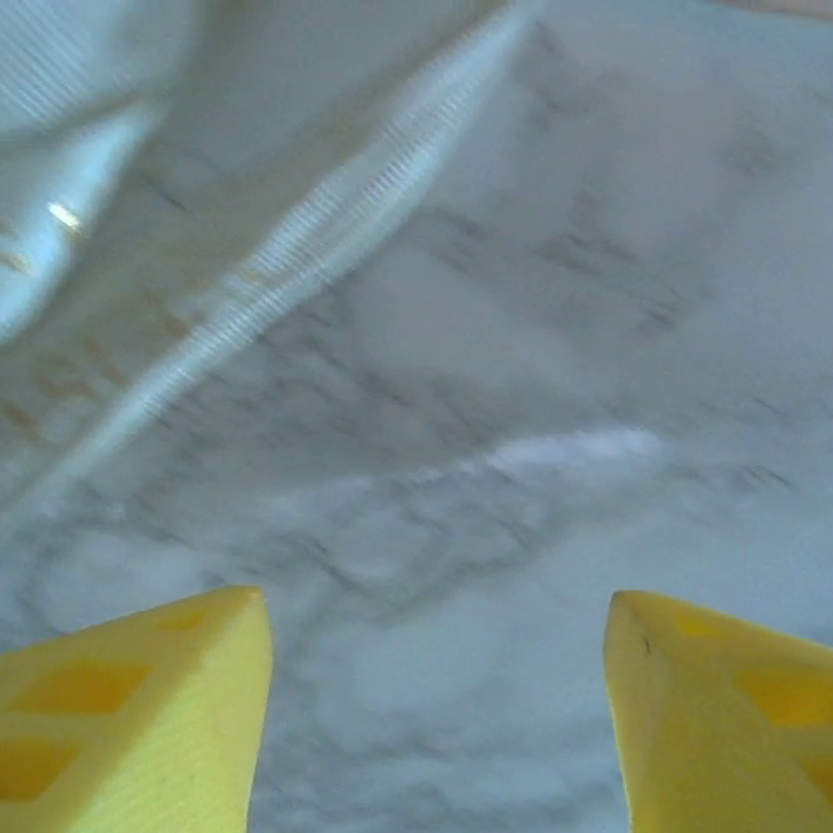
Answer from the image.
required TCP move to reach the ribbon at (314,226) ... 1 in left, then 2 in up, then 1 in forward
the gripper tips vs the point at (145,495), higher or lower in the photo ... lower
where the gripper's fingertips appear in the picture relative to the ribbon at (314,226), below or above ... below
